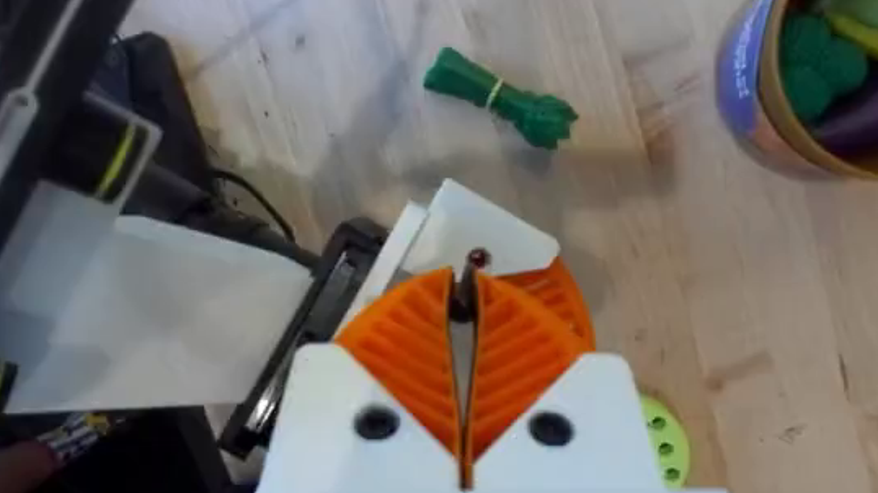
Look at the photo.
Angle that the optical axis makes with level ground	82 deg
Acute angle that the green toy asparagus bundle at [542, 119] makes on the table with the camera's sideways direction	28 deg
